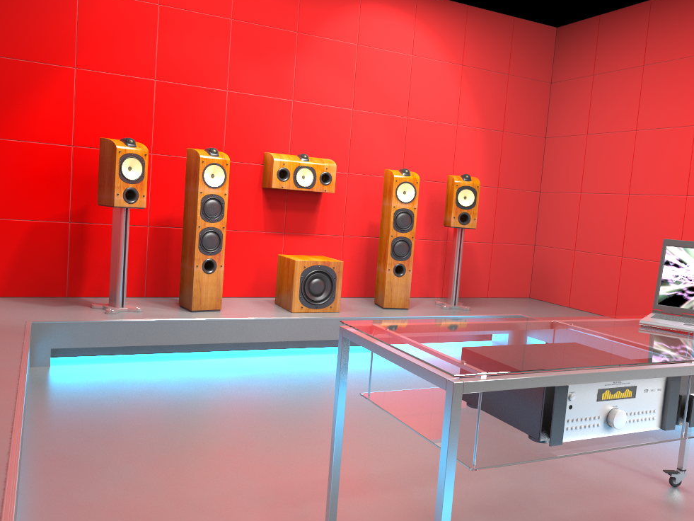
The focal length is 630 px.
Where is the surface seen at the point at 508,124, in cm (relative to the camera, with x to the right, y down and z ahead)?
(144, -122, 560)

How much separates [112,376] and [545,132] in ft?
14.2

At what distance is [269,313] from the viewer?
4148mm

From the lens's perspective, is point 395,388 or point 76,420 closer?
point 76,420

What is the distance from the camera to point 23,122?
3.96 m

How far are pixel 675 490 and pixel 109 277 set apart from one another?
139 inches

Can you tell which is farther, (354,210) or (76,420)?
(354,210)

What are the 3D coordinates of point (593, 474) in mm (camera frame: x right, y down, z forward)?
(998, 867, 2542)

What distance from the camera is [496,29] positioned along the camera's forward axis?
5.43 metres

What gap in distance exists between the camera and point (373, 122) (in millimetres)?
5021

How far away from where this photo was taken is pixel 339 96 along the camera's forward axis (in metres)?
4.87

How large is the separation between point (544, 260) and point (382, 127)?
2.00m

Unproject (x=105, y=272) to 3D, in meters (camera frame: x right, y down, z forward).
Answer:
(-1.64, 0.08, 4.28)

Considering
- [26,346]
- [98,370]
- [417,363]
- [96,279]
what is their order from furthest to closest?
[96,279] → [98,370] → [26,346] → [417,363]

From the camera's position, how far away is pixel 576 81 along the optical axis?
548cm

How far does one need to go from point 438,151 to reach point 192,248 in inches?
93.0

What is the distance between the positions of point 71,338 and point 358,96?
9.10ft

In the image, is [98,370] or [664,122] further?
[664,122]

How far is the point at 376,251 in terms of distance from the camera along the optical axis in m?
5.17

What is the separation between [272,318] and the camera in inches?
157

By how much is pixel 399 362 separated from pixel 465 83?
4.36 meters

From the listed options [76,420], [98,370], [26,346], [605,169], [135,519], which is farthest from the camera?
[605,169]

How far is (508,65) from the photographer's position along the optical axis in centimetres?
553
